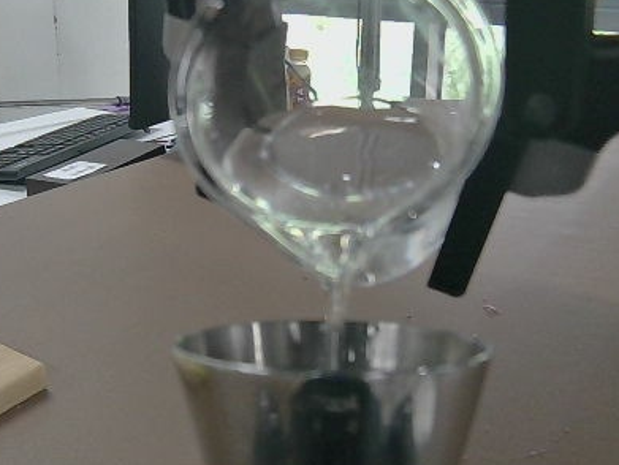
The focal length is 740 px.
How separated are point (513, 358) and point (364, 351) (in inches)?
14.88

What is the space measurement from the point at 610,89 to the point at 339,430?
73 millimetres

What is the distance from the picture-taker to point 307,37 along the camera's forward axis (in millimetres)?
123

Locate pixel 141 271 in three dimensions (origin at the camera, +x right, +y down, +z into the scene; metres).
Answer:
(-0.138, 0.032, 0.598)

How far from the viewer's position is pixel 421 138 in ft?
0.40

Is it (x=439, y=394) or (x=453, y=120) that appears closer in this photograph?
(x=439, y=394)

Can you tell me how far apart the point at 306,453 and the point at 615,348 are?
0.46 meters

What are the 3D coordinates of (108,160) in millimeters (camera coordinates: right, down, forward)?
(-287, -103, 1033)

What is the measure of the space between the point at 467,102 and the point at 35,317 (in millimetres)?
461

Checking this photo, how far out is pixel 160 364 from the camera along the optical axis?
0.47 metres

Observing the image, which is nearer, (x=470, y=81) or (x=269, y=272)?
(x=470, y=81)

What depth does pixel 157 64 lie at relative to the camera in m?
0.93

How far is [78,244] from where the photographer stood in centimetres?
64.7

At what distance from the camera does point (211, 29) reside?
0.12 meters

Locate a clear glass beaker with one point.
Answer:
[334, 117]

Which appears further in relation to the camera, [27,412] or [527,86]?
[27,412]

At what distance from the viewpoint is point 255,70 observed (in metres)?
0.12

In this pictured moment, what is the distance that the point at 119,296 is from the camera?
0.55 meters

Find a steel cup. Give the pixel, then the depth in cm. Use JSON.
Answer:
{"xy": [333, 451], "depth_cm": 9.4}
